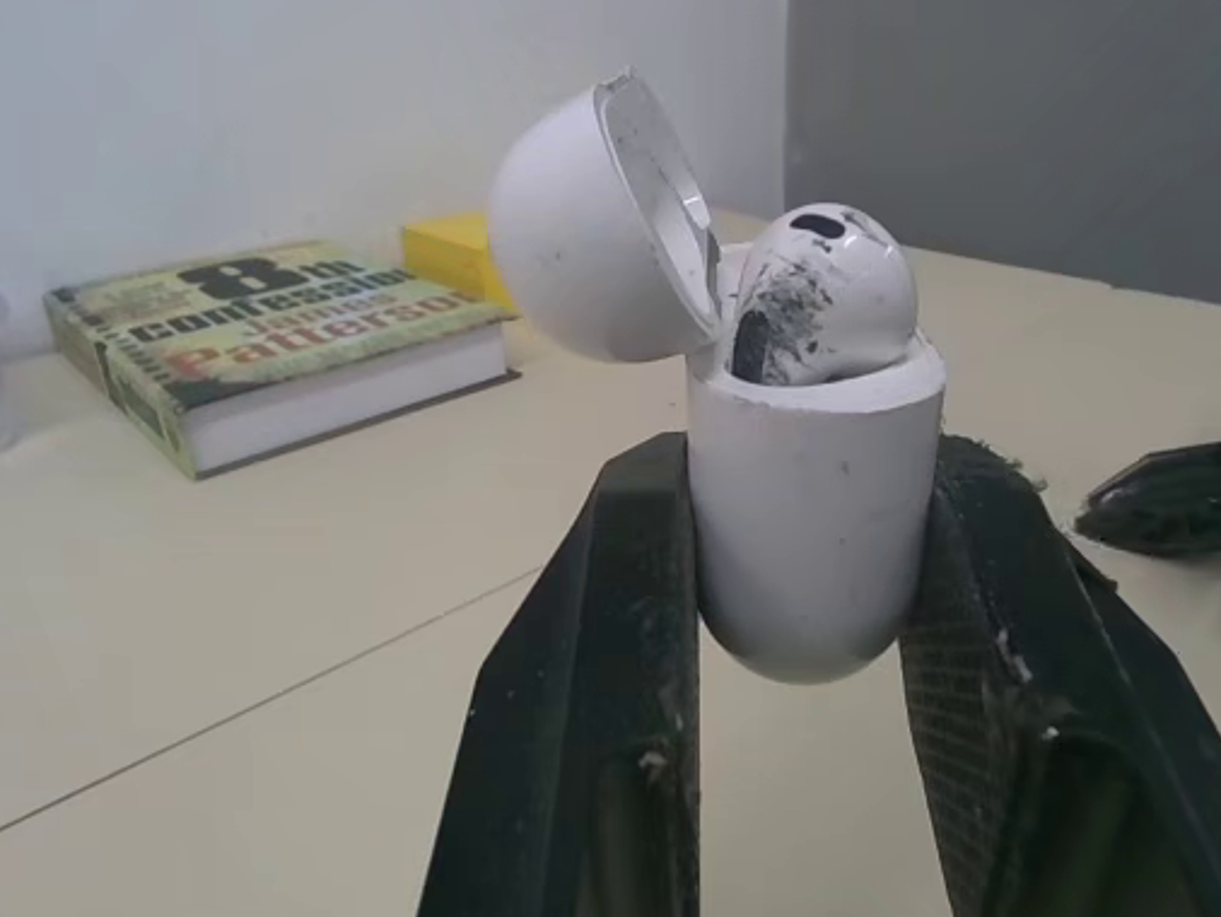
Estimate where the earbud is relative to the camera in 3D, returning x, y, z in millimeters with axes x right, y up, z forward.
(8, 7, 72)
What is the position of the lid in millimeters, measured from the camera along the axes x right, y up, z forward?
(-8, 9, 65)
